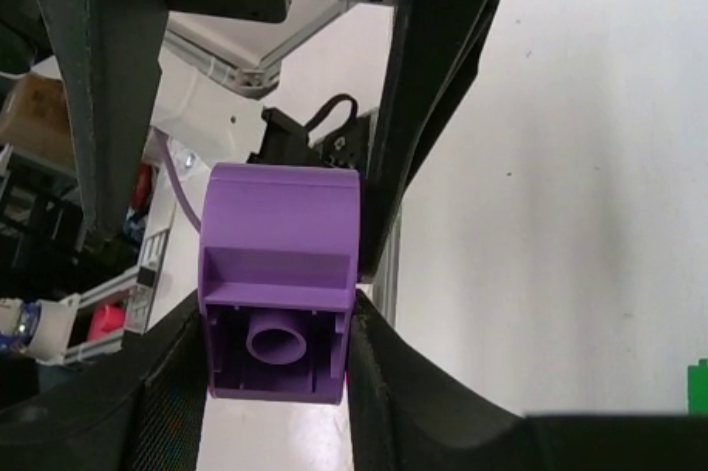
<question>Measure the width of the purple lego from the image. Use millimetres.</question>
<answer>31 millimetres</answer>
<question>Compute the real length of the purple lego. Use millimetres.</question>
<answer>52 millimetres</answer>
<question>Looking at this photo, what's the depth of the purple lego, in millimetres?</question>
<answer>121 millimetres</answer>
